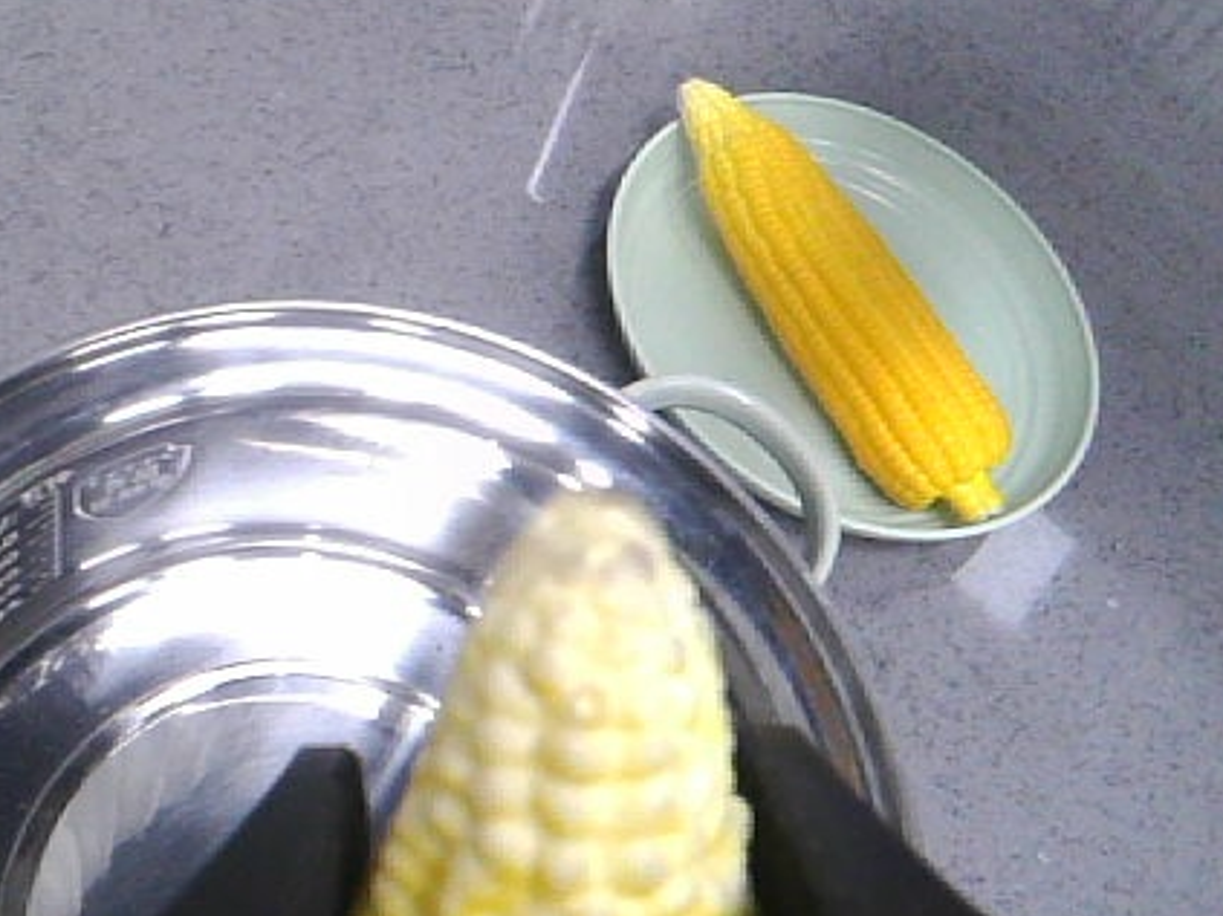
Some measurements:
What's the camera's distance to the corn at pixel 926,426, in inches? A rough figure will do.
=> 19 in from the camera.
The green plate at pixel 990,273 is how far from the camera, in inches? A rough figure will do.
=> 22 in from the camera.
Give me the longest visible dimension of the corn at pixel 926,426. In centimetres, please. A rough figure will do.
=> 19 cm.
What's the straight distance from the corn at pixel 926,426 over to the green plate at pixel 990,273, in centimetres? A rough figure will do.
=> The distance is about 12 cm.
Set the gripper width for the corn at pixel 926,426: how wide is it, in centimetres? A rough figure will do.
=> I'd say 5 cm.
